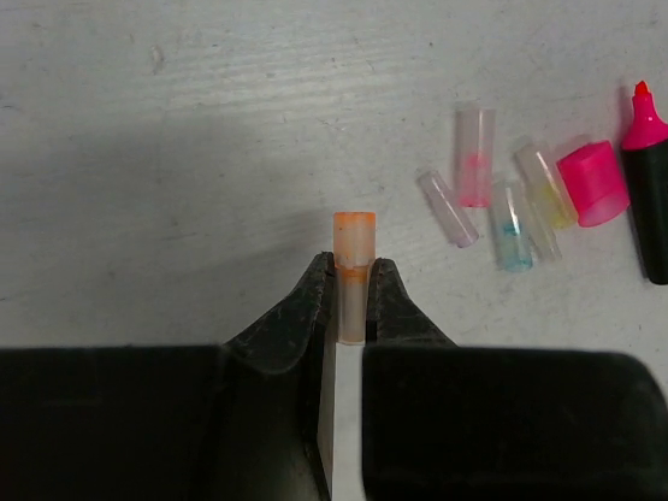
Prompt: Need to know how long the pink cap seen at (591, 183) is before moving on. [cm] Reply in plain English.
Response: Looks like 3.4 centimetres.

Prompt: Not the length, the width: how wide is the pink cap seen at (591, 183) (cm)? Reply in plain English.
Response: About 2.4 centimetres, judging by the image.

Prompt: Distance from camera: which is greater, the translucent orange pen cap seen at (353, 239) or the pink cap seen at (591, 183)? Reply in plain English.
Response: I'd go with the pink cap.

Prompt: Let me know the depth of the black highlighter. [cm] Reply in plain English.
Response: That's 21.7 centimetres.

